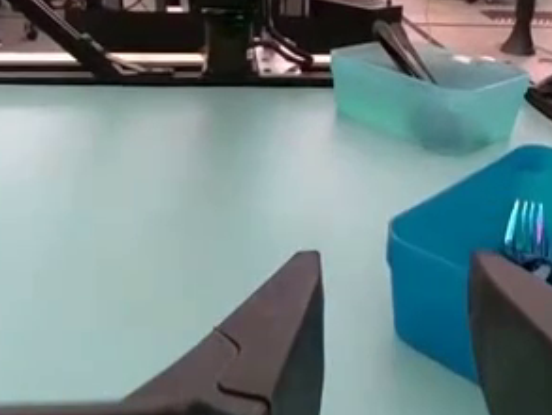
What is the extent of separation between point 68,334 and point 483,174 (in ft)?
0.864

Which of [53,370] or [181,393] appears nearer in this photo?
[181,393]

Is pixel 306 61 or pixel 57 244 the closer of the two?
pixel 57 244

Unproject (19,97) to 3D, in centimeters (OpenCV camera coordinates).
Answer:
(-27.7, -12.1, 68.6)

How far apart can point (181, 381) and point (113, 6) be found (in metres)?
2.137

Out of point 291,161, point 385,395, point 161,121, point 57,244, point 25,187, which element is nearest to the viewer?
point 385,395

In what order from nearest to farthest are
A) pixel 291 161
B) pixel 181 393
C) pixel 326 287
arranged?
pixel 181 393, pixel 326 287, pixel 291 161

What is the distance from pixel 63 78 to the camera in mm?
734

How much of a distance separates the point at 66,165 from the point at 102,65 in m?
0.248

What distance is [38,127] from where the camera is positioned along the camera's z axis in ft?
1.987

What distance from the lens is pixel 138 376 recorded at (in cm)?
30.6

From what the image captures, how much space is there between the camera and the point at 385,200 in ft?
1.558

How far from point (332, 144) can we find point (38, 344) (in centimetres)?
33.4

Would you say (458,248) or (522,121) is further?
(522,121)

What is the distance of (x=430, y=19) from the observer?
4651 millimetres

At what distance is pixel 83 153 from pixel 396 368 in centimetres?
35.5

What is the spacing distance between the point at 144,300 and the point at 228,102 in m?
0.366

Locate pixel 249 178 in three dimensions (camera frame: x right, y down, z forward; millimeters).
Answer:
(-20, -25, 510)

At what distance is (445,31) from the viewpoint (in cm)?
439.1

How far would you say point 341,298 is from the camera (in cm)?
36.2

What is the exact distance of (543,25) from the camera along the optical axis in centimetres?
457.0

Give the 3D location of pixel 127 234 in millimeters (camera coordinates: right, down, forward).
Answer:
(-100, 18, 426)

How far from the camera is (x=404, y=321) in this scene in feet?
1.065
